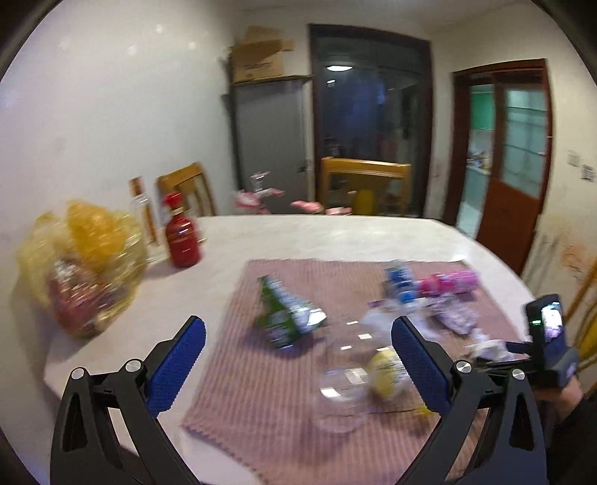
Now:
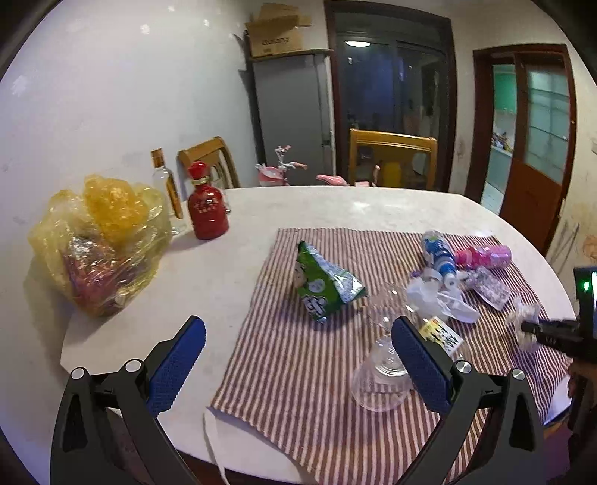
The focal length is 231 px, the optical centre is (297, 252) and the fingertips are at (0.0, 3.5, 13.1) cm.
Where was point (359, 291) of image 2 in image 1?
[319, 321]
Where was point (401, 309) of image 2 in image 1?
[360, 338]
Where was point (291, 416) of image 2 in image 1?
[255, 435]
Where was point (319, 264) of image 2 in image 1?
[281, 297]
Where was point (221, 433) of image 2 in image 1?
[193, 450]
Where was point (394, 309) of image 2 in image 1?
[354, 338]
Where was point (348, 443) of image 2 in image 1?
[309, 460]
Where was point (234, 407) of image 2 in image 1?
[205, 426]
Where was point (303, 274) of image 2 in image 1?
[266, 306]
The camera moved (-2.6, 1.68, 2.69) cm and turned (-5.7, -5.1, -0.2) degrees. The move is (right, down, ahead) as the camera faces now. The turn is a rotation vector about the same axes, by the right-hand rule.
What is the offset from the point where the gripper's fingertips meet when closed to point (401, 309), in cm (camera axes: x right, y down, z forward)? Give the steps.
Same point in image 1: (360, 338)
Lens distortion: too large to triangulate
Estimated depth ≈ 30.1 cm
Right of the camera ≈ 14.9 cm
Down from the camera ≈ 8.2 cm
From the fingertips = (right, down, depth) - fingertips = (14.9, 8.2, 30.1) - (0.0, 3.5, 13.1) = (14.9, 4.7, 17.0) cm
Between the fingers? no
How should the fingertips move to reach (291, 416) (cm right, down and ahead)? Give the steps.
Same point in image 1: (255, 435)
Lens distortion: too large to triangulate
Estimated depth ≈ 22.1 cm
Right of the camera ≈ -0.7 cm
Down from the camera ≈ 19.4 cm
From the fingertips = (right, down, depth) - fingertips = (-0.7, 19.4, 22.1) - (0.0, 3.5, 13.1) = (-0.7, 15.9, 9.0) cm
Between the fingers? no
